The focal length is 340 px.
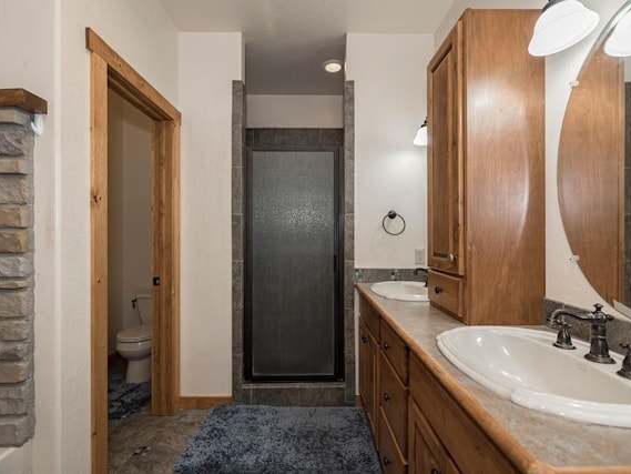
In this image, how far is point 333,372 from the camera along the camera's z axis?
104 inches

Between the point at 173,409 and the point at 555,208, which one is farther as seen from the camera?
the point at 173,409

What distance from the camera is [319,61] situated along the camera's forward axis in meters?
2.97

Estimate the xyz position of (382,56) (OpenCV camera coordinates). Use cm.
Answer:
(51, -137, 259)

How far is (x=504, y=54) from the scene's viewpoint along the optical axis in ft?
4.63

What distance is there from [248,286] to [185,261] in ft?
1.65

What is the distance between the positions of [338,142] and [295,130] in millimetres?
480

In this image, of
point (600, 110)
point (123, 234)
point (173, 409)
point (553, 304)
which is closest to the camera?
point (600, 110)

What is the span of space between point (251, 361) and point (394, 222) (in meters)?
1.53

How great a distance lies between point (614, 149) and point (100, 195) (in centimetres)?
195

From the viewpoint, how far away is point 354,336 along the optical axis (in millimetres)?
2521

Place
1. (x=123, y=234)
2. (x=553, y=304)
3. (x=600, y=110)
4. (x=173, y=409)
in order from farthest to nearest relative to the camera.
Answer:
(x=123, y=234) > (x=173, y=409) > (x=553, y=304) > (x=600, y=110)

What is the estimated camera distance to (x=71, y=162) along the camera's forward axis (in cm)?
136

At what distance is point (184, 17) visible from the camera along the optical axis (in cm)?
239

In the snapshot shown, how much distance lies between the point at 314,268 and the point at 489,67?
5.61ft

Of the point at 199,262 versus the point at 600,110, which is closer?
the point at 600,110

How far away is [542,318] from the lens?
1389 mm

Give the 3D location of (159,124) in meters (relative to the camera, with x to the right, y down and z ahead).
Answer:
(-1.10, -0.79, 2.40)

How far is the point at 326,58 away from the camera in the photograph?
9.57ft

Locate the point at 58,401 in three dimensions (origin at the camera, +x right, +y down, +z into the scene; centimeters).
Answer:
(-97, 62, 129)

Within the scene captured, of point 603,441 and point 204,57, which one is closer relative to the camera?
point 603,441

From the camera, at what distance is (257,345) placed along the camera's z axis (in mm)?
2642

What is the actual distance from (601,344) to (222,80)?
2656 mm
